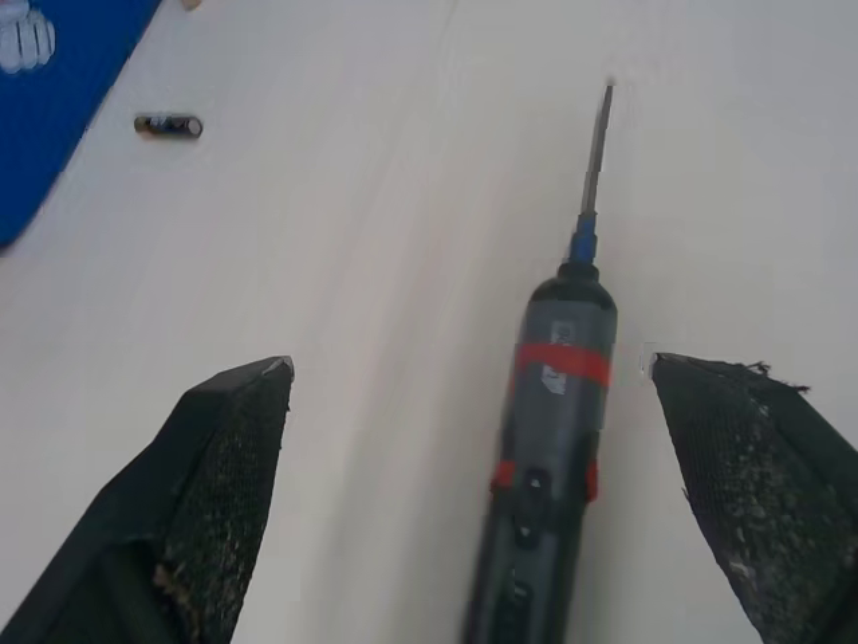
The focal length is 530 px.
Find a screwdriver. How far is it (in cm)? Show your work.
Location: (543, 483)
Opposite edges: (515, 357), (609, 375)
Span in the image = sqrt((609 - 515)^2 + (375 - 357)^2) = 96 px
Real span: about 3.2 cm
Distance from the camera = focal length * real span / span in the image = 530 * 3.2 / 96 = 17.7 cm
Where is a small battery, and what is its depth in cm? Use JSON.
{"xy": [170, 126], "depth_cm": 34.2}
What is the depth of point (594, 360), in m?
0.177
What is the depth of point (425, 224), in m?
0.257
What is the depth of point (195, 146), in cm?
33.3
